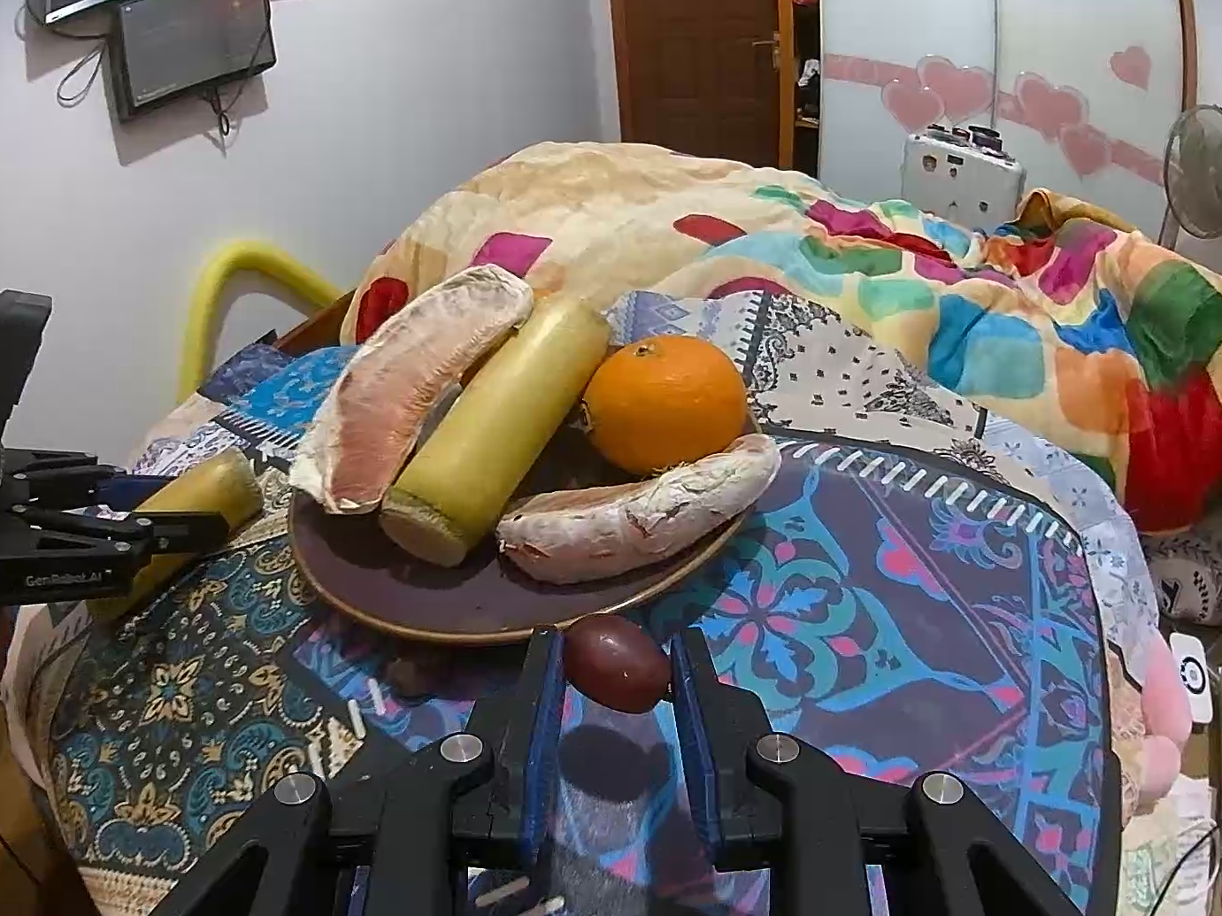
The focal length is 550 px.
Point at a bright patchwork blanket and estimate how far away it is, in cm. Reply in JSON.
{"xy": [982, 308], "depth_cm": 42.0}
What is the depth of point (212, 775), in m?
0.129
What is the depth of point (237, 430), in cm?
29.7
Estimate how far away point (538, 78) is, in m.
1.708
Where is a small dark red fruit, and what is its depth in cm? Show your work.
Position in the image: (619, 666)
Edge pixels: (574, 624), (655, 705)
Apparent span = sqrt((655 - 574)^2 + (705 - 624)^2) = 115 px
Actual span: about 2.5 cm
Depth = focal length * actual span / apparent span = 550 * 2.5 / 115 = 12.0 cm
